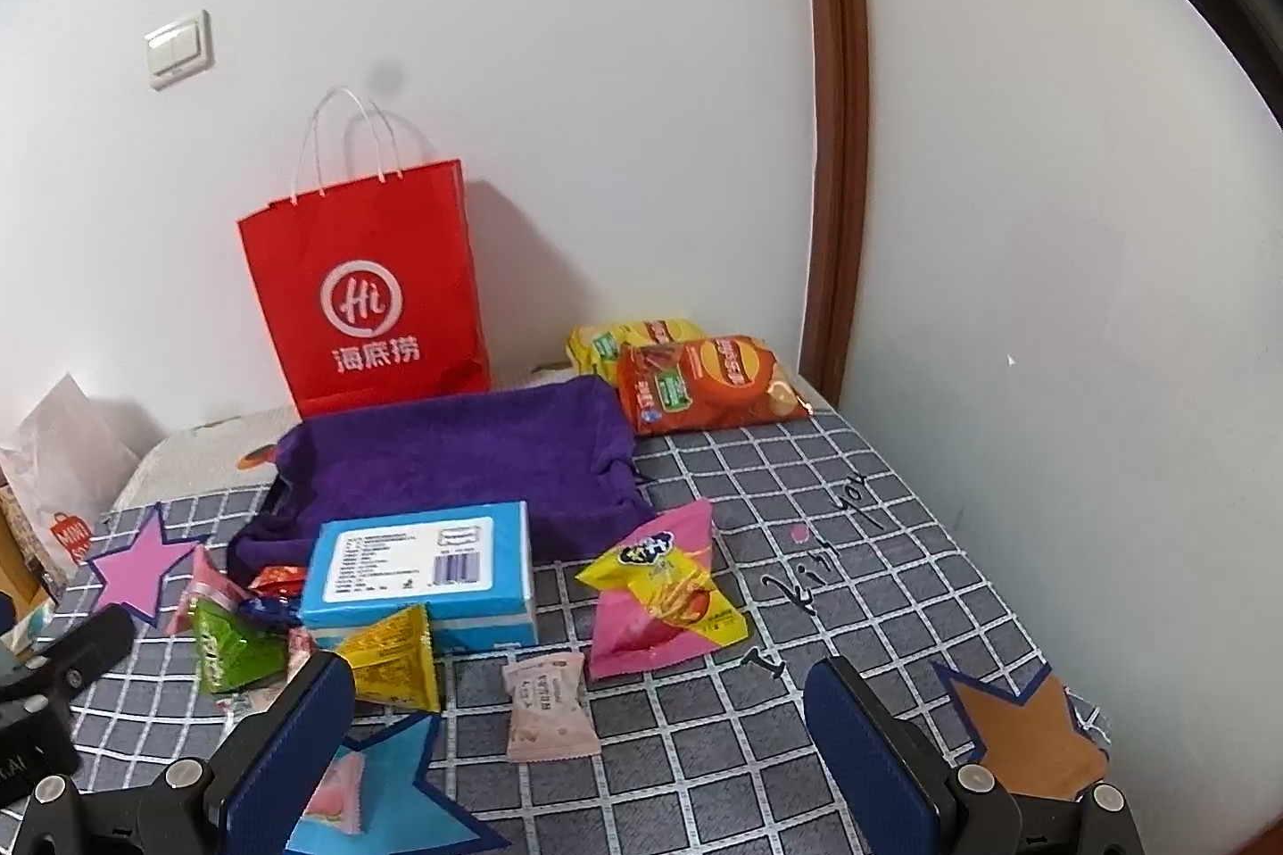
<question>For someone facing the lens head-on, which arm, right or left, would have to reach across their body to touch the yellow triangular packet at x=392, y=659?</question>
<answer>left</answer>
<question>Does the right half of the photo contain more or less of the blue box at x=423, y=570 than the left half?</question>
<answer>less</answer>
